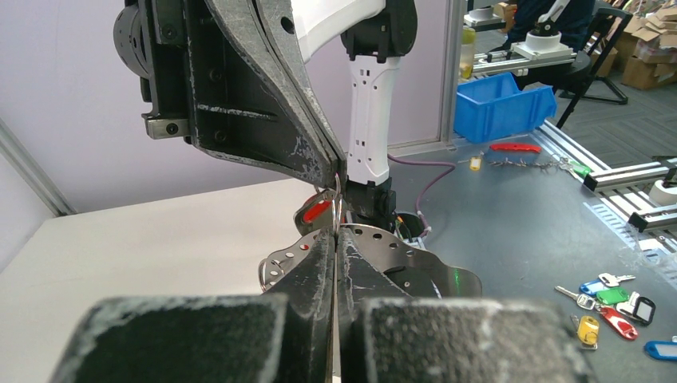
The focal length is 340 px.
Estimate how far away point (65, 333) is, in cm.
57.9
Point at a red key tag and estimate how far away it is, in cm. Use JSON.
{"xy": [610, 314], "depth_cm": 48.9}
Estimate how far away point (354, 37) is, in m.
0.470
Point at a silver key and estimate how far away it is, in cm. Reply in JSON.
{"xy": [586, 302], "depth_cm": 50.8}
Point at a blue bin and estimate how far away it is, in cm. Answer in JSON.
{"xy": [501, 112], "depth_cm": 83.4}
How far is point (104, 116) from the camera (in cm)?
77.6
